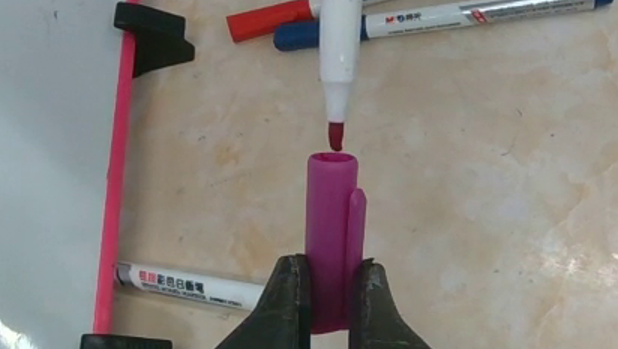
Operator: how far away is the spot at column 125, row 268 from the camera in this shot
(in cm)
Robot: Approximately 26.2 centimeters.
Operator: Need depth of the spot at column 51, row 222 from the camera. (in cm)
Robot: Roughly 24.5 centimeters.
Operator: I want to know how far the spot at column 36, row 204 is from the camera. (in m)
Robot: It's roughly 0.245 meters from the lens.
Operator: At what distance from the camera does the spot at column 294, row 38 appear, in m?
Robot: Close to 0.290 meters.
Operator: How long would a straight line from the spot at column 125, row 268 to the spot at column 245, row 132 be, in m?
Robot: They're about 0.077 meters apart.
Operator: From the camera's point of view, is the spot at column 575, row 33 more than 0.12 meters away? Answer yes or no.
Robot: Yes
